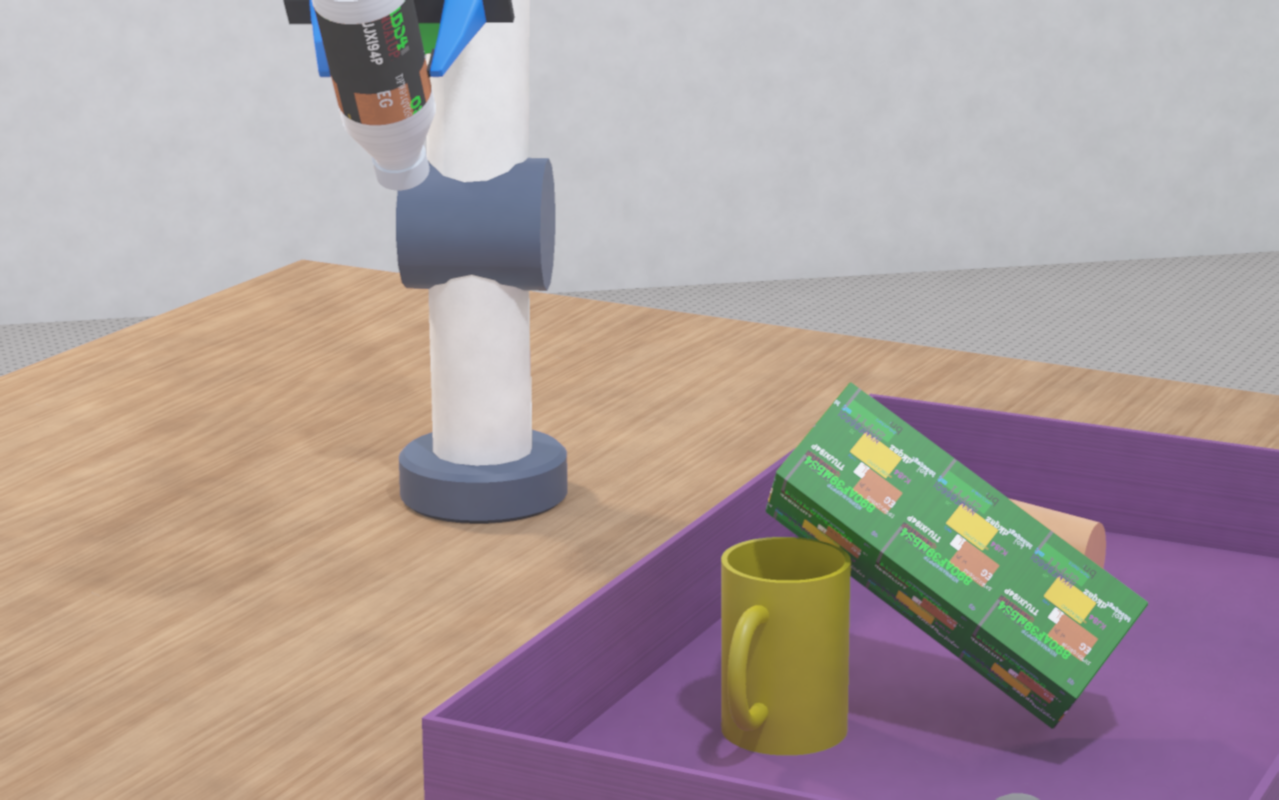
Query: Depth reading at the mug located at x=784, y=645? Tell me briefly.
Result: Somewhere near 1.49 m.
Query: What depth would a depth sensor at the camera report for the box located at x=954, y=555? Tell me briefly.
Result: 1.49 m from the camera.
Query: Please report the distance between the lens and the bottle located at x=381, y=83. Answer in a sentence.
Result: The camera is 1.46 m from the bottle located at x=381, y=83.
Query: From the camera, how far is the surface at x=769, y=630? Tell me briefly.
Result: 1.48 m, roughly.
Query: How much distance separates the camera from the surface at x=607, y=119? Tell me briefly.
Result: Approximately 5.02 m.
